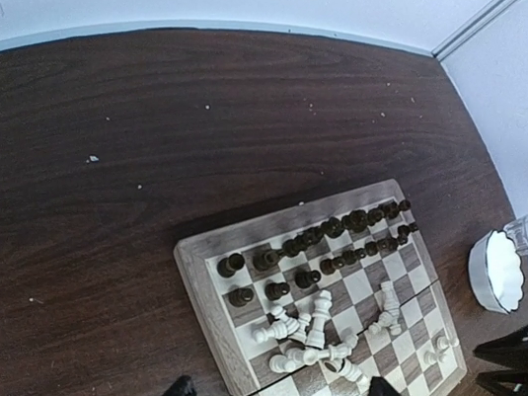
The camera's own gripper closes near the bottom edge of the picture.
Prompt: Compute the distance along the gripper's forward axis from the finger tips to the white pawn located at (x=315, y=340).
Response: Measured along the approach axis, the fingertips are short of the white pawn located at (x=315, y=340) by 0.147 meters.

Prompt: How far to the left or right of where the gripper is pointing is the board located at (x=227, y=325)?
Response: Seen from the wrist camera, the board located at (x=227, y=325) is offset from the fingertips by 0.046 meters left.

Prompt: L/R offset to the white pawn located at (x=315, y=340) from the tips?
Response: The lateral offset of the white pawn located at (x=315, y=340) from the gripper fingertips is 0.029 meters right.

Prompt: What's the approach distance from the fingertips to the board located at (x=227, y=325)?
Response: Looking down the gripper's axis, the fingertips are behind the board located at (x=227, y=325) by 0.143 meters.

